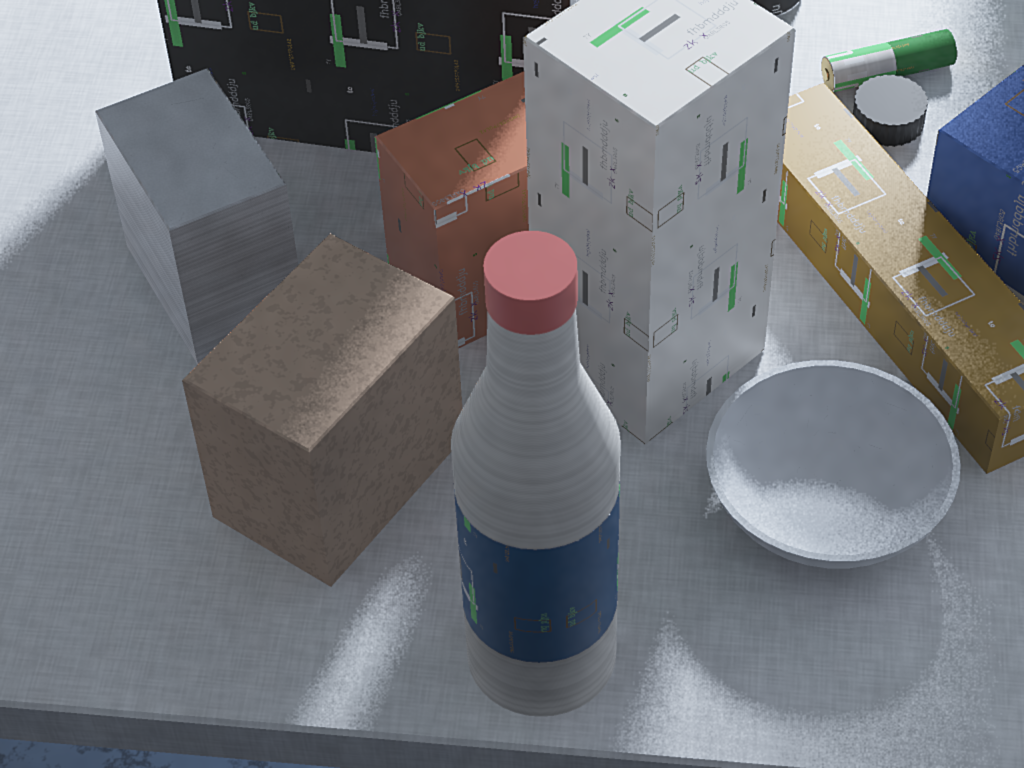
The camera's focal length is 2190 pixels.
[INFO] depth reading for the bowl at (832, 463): 36.7 inches
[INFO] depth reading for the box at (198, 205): 36.2 inches
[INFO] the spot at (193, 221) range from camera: 36.0 inches
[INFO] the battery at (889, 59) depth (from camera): 42.2 inches
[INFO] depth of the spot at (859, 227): 38.2 inches
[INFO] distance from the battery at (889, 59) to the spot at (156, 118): 14.3 inches
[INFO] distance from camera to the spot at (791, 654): 34.5 inches
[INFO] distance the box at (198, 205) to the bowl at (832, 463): 11.4 inches
